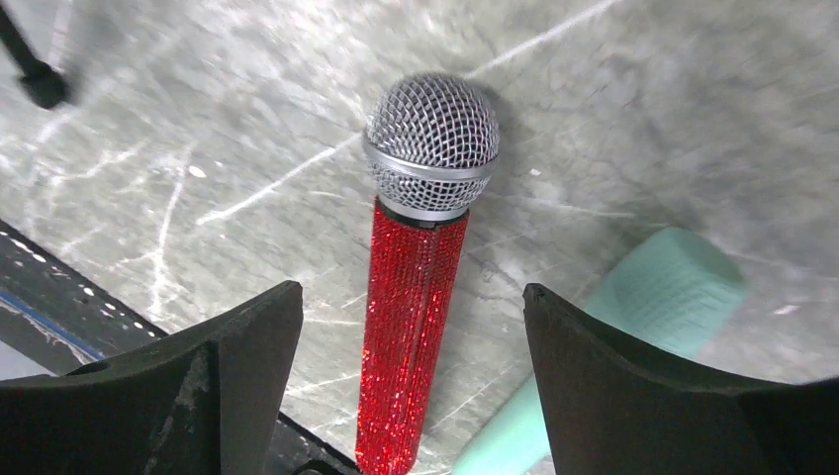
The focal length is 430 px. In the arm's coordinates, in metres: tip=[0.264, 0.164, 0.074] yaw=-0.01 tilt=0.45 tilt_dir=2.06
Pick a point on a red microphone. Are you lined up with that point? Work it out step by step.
Red microphone: at (426, 158)
Spot straight below the gripper: (425, 259)
Error right in the picture: about 0.002 m
Error up in the picture: about 0.042 m
Picture right, in the arm's axes = (cos(yaw), sin(yaw)) = (cos(-0.01), sin(-0.01)) = (1.000, -0.010)
Picture up, in the arm's axes = (-sin(yaw), cos(yaw)) = (0.010, 1.000)
Move = error right * picture right + error up * picture up = 0.002 * (1.000, -0.010) + 0.042 * (0.010, 1.000) = (0.002, 0.042) m
New position = tip + move = (0.264, 0.164) + (0.002, 0.042) = (0.266, 0.206) m
Length of the move = sqrt(0.002^2 + 0.042^2) = 0.042 m
Lined up (within 0.02 m)? 0.042 >= 0.02, so no
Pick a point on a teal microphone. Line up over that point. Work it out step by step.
Teal microphone: at (658, 297)
Spot straight below the gripper: (425, 259)
Error right in the picture: about 0.088 m
Error up in the picture: about -0.009 m
Picture right, in the arm's axes = (cos(yaw), sin(yaw)) = (cos(-0.01), sin(-0.01)) = (1.000, -0.010)
Picture up, in the arm's axes = (-sin(yaw), cos(yaw)) = (0.010, 1.000)
Move = error right * picture right + error up * picture up = 0.088 * (1.000, -0.010) + (-0.009) * (0.010, 1.000) = (0.088, -0.010) m
New position = tip + move = (0.264, 0.164) + (0.088, -0.010) = (0.352, 0.154) m
Length of the move = sqrt(0.088^2 + (-0.010)^2) = 0.089 m
Already lined up (within 0.02 m)? 0.089 >= 0.02, so no
